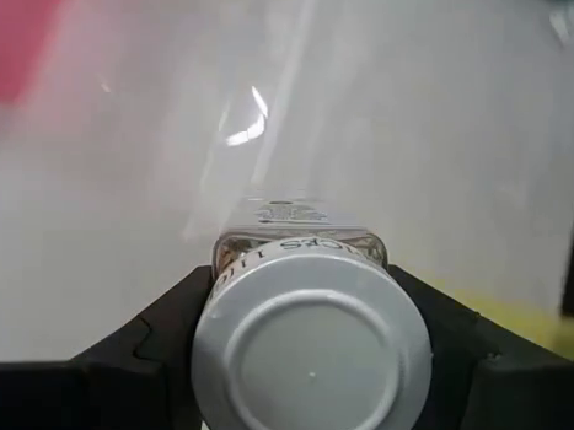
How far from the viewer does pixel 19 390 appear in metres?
0.033

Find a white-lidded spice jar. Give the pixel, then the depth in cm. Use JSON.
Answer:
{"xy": [311, 351], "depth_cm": 7.5}

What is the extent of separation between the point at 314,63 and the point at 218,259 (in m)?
0.288

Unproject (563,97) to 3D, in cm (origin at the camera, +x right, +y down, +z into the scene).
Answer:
(26.9, -11.4, 40.4)

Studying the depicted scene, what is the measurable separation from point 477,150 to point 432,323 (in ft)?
1.113

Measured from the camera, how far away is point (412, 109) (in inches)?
14.28

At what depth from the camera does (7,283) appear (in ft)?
0.885

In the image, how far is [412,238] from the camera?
35.0cm

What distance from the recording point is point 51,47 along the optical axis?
29.3 cm

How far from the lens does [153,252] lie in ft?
0.973

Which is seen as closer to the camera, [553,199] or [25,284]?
[25,284]

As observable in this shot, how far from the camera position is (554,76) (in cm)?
40.4

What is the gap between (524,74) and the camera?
39.6cm

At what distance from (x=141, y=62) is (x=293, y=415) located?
306 mm

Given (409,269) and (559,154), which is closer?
(409,269)

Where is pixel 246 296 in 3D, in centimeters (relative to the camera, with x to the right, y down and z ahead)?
(-0.8, 1.5, 7.5)

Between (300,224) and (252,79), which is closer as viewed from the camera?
(300,224)

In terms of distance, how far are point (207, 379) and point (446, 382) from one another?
44 millimetres
